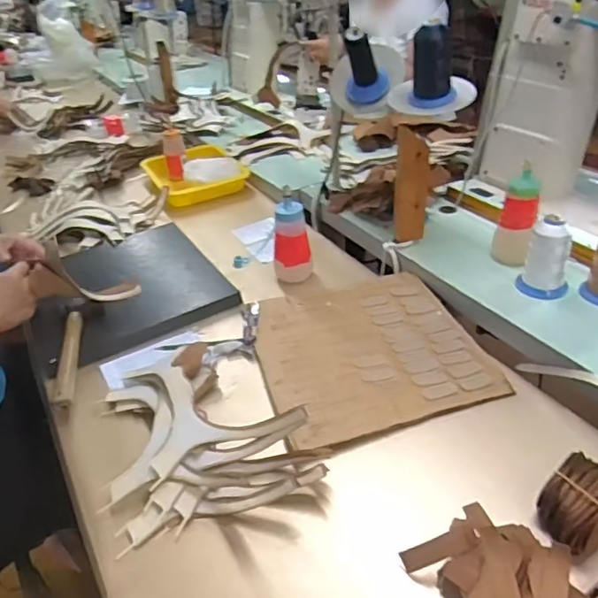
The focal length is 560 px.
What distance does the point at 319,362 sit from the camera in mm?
736

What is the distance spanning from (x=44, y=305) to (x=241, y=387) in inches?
13.24

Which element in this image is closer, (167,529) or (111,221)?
(167,529)

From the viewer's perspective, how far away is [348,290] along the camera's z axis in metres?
0.867

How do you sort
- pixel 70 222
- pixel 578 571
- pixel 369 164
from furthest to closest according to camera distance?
pixel 369 164, pixel 70 222, pixel 578 571

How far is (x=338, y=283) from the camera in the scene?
889mm

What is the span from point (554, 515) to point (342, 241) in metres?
0.657

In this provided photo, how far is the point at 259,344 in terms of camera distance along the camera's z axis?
0.765 m

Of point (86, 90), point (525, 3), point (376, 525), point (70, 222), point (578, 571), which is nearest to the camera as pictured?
point (578, 571)

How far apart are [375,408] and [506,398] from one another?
0.159 meters

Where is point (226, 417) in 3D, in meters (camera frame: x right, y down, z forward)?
(-0.088, 0.144, 0.674)

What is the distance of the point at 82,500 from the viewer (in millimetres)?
601

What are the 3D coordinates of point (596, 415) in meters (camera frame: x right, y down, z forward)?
(0.330, 0.129, 0.618)

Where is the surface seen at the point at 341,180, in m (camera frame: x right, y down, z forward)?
(0.086, -0.240, 1.125)

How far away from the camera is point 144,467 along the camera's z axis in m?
0.588

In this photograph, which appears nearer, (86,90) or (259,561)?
(259,561)

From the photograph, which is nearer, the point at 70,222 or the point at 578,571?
the point at 578,571

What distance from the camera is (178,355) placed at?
2.348 ft

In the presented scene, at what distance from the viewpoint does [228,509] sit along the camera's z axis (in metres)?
0.564

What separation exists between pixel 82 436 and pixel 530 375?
0.551 metres

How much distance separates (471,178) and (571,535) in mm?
733

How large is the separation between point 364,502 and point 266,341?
27.3 cm

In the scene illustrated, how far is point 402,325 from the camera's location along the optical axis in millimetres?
786
